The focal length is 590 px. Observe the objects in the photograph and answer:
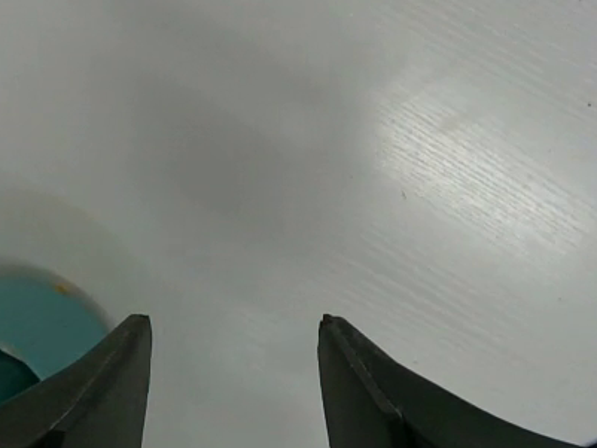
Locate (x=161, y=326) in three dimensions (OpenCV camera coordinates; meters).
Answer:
(-0.088, 0.066, 0.367)

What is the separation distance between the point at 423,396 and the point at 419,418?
0.011 metres

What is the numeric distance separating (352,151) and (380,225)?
0.046 meters

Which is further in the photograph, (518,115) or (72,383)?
(518,115)

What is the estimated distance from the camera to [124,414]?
108 mm

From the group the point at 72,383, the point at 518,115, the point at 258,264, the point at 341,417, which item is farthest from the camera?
the point at 258,264

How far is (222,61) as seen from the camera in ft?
1.088

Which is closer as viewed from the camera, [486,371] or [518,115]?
[518,115]

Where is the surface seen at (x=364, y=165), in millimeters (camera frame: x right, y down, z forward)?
(37, -33, 339)

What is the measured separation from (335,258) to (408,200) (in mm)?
54

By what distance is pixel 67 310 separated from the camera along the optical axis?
13.19 inches

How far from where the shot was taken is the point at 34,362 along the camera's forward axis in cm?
27.9

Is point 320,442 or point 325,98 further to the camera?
point 320,442

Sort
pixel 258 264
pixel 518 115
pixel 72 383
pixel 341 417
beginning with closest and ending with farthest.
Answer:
pixel 72 383, pixel 341 417, pixel 518 115, pixel 258 264

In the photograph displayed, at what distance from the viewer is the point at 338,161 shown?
1.111 feet

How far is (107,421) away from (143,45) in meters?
0.280

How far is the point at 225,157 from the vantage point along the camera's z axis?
342mm

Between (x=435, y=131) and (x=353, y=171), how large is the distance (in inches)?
1.95

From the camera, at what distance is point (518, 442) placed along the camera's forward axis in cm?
7.0

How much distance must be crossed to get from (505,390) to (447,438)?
12.43 inches

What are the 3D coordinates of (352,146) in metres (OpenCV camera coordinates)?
(0.030, -0.044, 0.337)

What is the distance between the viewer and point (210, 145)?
342 millimetres

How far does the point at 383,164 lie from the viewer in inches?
13.30
